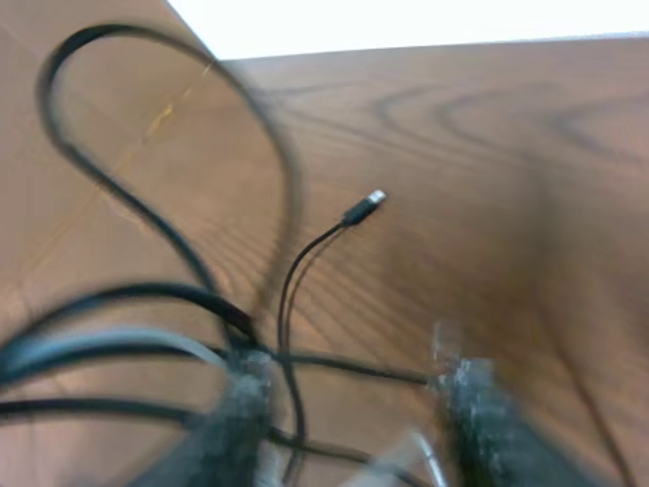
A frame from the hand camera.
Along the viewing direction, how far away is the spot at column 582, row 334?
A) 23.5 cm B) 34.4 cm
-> A)
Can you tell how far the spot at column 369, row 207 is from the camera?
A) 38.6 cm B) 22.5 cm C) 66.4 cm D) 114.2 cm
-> A)
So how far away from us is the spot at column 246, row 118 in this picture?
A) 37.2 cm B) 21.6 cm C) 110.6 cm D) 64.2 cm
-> D)
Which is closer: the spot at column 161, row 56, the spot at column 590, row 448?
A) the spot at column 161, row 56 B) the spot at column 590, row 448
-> B)
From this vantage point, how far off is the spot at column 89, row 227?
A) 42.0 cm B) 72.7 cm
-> B)
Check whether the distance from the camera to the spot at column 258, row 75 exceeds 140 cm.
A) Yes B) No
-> B)
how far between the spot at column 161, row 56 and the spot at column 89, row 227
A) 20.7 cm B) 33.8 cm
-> B)
